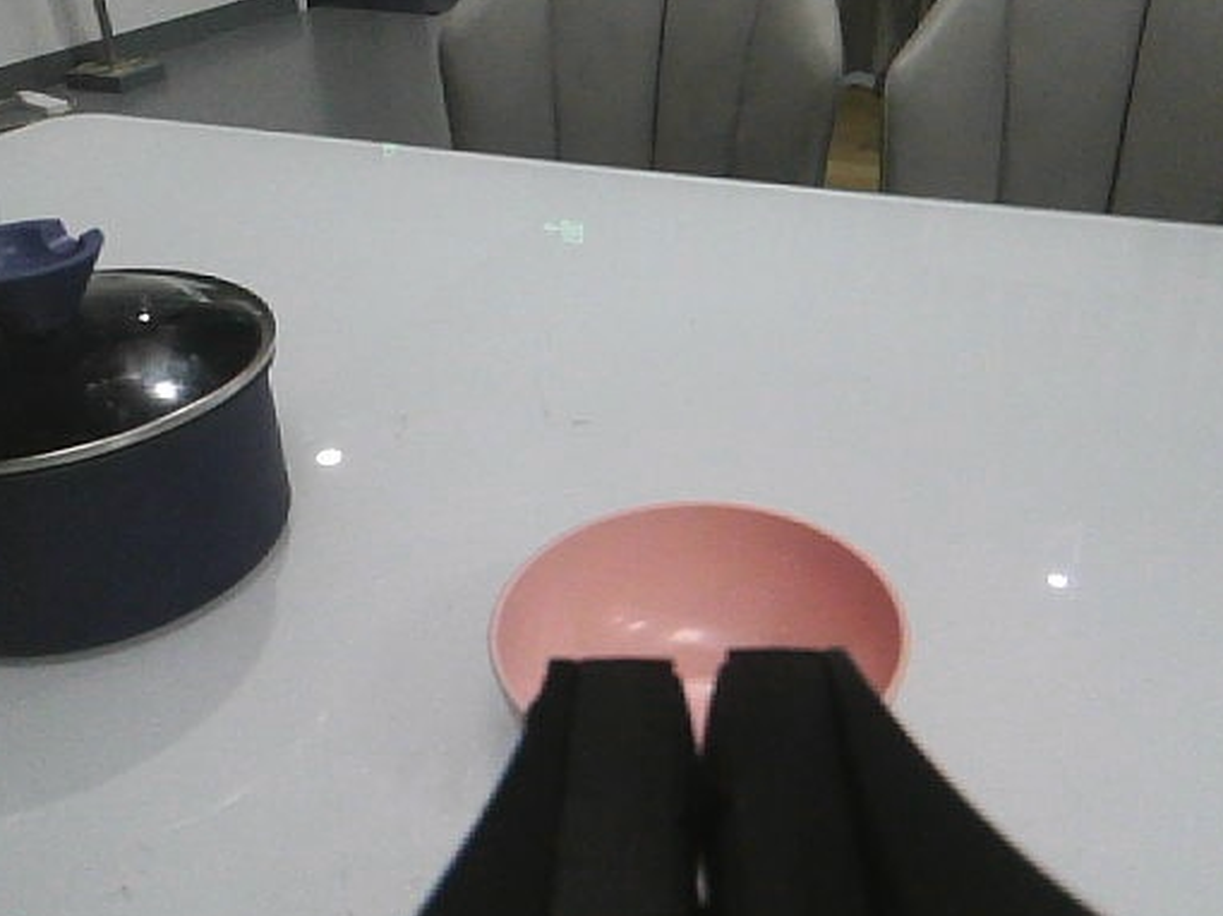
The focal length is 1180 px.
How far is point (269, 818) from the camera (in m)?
0.38
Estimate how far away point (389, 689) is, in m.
0.44
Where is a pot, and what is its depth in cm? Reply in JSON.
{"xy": [99, 483], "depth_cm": 41.8}
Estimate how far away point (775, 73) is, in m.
1.30
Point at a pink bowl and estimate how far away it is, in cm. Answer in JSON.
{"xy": [665, 581], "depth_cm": 43.4}
